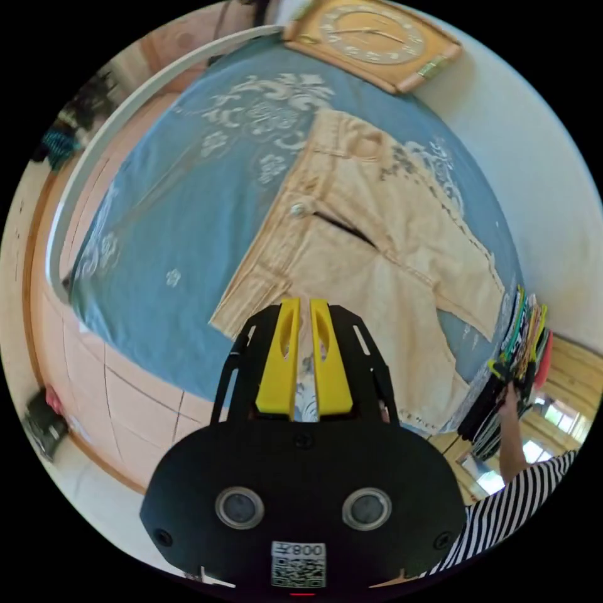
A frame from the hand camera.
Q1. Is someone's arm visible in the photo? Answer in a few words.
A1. Yes, it is visible.

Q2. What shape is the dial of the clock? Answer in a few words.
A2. Round, like an oval

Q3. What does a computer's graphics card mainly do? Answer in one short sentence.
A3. It produces the images shown on the screen.

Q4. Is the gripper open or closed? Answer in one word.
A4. Closed

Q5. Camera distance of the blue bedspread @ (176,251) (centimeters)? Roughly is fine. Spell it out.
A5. twenty-one centimetres

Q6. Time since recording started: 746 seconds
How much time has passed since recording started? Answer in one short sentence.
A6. 746 seconds have passed since recording started.

